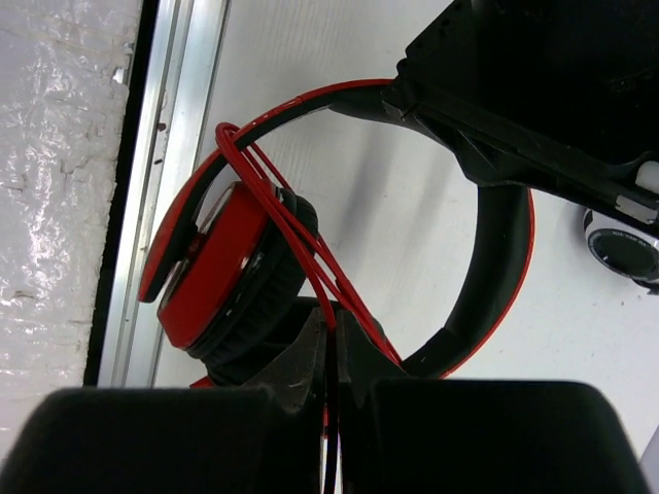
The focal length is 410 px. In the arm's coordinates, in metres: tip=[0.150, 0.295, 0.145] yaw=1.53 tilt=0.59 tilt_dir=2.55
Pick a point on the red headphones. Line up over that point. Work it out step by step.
Red headphones: pixel (211, 270)
Going straight down, the gripper lands at: (307, 283)
Error right in the image ≈ -0.038 m
Error up in the image ≈ 0.010 m
Image right, in the arm's axes = (cos(yaw), sin(yaw)) = (cos(1.53), sin(1.53)) = (0.041, 0.999)
Image up, in the arm's axes = (-sin(yaw), cos(yaw)) = (-0.999, 0.041)
Move = error right × image right + error up × image up = -0.038 × (0.041, 0.999) + 0.010 × (-0.999, 0.041) = (-0.012, -0.038) m
Goal = tip + move = (0.150, 0.295) + (-0.012, -0.038) = (0.138, 0.257) m
Length of the move = √((-0.012)² + (-0.038)²) = 0.040 m
Lined up before the move (within 0.02 m)? 0.040 ≥ 0.02, so no
